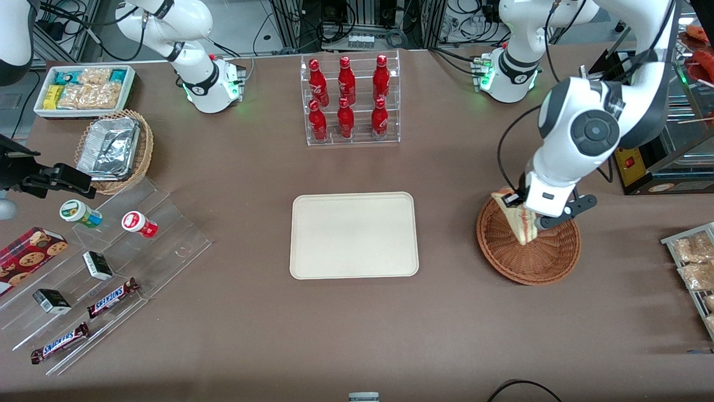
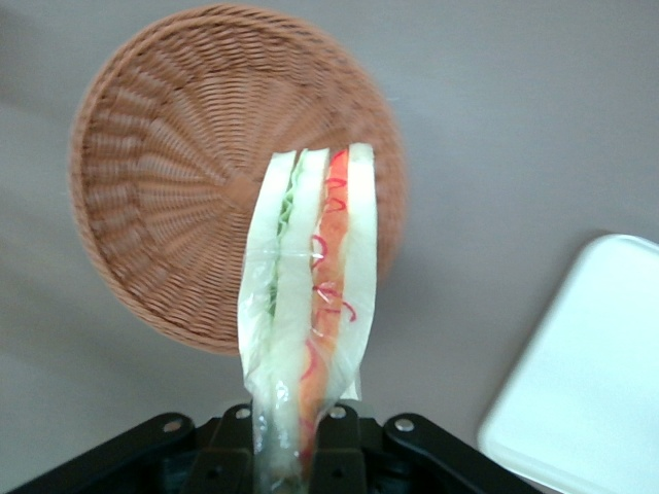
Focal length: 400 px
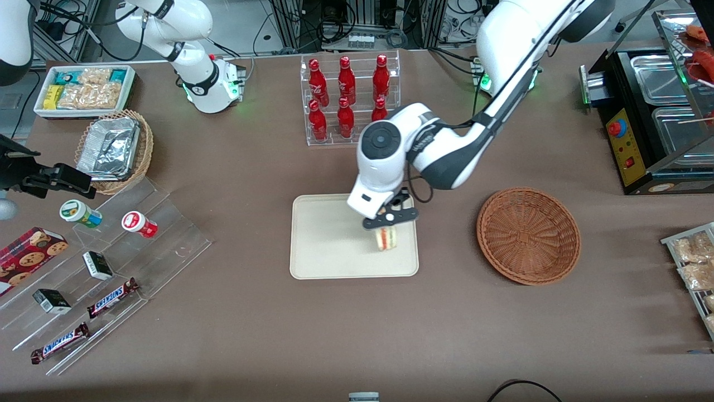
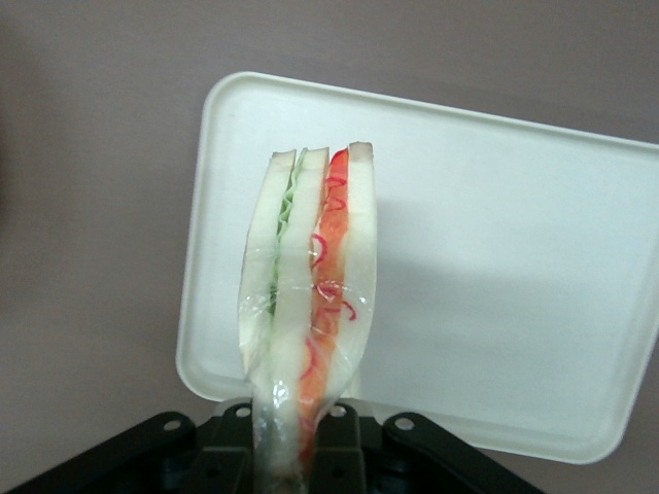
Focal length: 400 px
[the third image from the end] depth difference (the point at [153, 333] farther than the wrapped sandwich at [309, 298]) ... 29.2 centimeters
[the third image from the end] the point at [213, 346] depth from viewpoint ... 36.5 centimeters
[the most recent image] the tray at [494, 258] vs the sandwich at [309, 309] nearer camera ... the sandwich
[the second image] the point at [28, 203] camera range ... 41.0 centimeters
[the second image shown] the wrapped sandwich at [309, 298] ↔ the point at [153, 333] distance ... 35.2 centimeters
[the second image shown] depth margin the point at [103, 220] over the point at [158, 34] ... 5.2 centimeters
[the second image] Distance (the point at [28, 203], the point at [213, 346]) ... 25.1 centimeters
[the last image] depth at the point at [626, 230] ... 31.4 centimeters
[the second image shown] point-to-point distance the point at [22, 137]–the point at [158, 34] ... 19.9 centimeters
